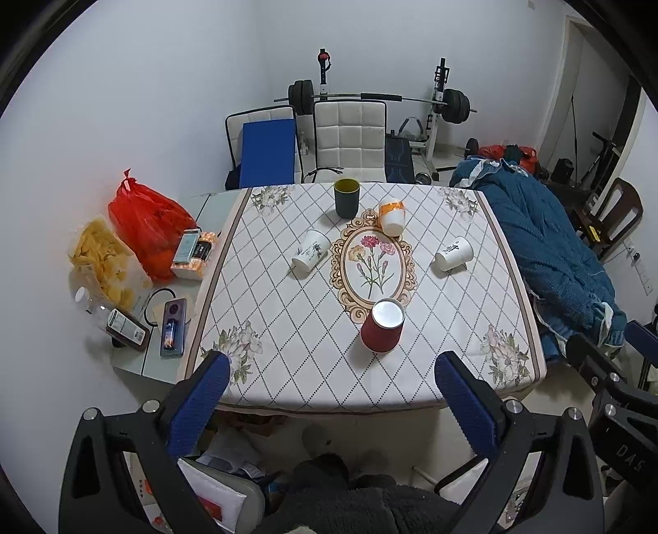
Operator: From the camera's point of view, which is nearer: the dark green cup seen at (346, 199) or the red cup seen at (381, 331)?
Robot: The nearer one is the red cup.
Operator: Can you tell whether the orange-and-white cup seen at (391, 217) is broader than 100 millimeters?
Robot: no
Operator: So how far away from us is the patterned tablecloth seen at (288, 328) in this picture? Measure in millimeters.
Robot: It's roughly 556 millimeters from the lens.
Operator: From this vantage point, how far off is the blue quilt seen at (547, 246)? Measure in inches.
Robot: Roughly 42.0 inches from the viewpoint.
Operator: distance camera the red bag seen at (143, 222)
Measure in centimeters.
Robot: Depth: 55.1 centimeters.
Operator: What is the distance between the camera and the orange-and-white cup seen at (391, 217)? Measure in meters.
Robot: 0.647 meters from the camera.
